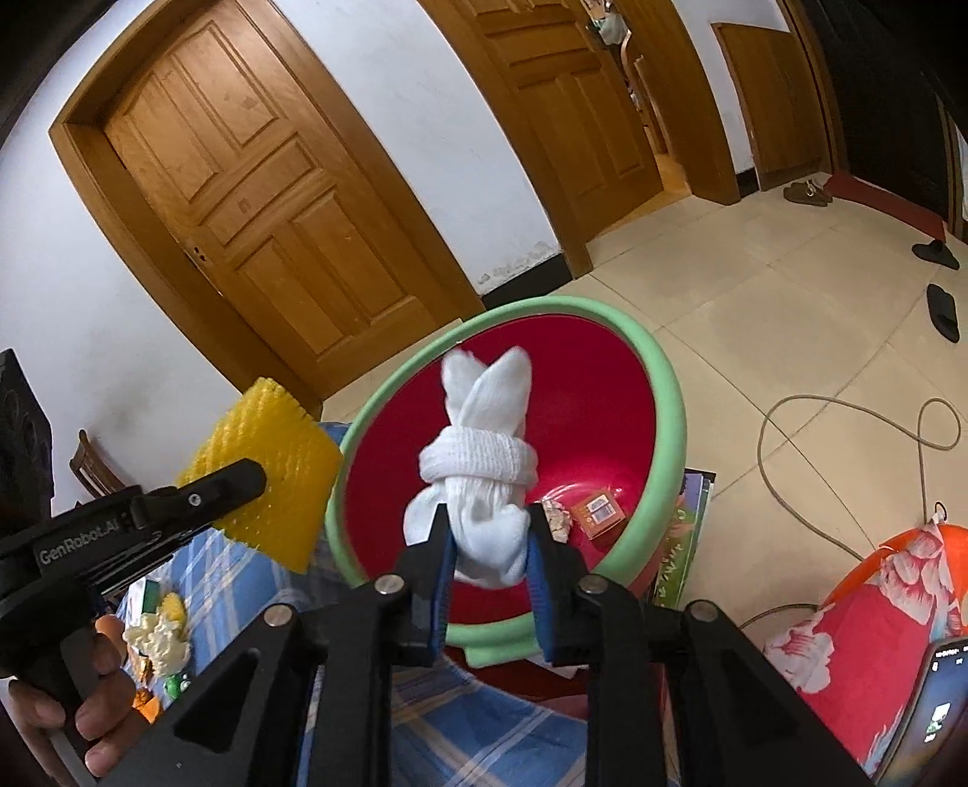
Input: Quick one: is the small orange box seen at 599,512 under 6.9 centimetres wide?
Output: Yes.
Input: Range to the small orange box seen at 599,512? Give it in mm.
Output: 358 millimetres.
